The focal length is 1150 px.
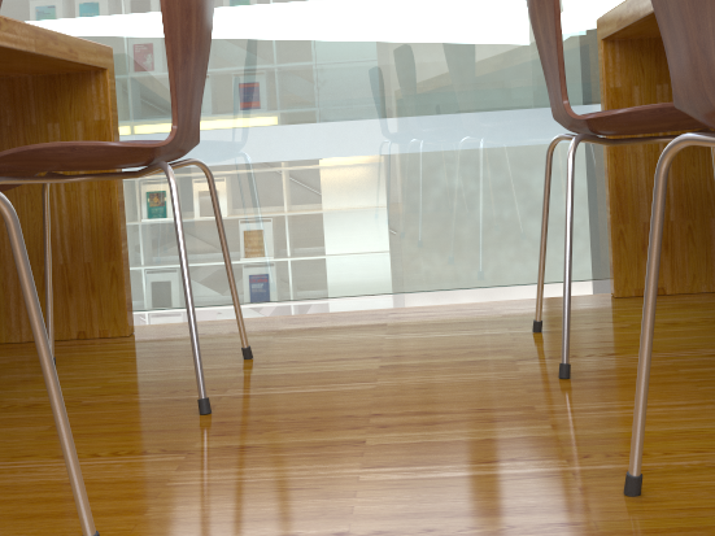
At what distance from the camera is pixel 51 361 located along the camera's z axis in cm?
106

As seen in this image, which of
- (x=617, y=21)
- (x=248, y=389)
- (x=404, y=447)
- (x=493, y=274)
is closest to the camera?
(x=404, y=447)

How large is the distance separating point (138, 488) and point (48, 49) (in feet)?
3.09

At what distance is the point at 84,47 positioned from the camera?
7.17 feet

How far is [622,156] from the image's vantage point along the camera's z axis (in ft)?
8.08

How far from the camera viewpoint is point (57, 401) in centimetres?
107

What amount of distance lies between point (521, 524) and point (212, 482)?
38 centimetres

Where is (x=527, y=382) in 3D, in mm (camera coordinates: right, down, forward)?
(255, 170, 1739)

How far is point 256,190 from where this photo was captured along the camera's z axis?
251 cm

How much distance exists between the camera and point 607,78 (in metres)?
2.44

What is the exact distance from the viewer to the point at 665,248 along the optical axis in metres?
2.48

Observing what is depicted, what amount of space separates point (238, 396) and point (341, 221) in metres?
0.82

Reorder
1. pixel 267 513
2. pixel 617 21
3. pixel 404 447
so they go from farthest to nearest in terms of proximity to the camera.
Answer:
pixel 617 21 → pixel 404 447 → pixel 267 513

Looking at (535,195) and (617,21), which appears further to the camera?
(535,195)

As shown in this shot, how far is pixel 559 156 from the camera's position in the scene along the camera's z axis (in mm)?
2519

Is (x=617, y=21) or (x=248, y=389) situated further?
(x=617, y=21)

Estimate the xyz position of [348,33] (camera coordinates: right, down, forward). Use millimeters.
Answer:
(-20, -511, 2479)

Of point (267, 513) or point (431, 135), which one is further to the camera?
point (431, 135)

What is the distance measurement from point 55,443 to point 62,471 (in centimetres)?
15

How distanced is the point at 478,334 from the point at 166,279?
74cm

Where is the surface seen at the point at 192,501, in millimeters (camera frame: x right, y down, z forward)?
(-179, 253, 1265)

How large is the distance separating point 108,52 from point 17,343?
2.09 ft

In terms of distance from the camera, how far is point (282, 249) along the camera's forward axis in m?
2.53
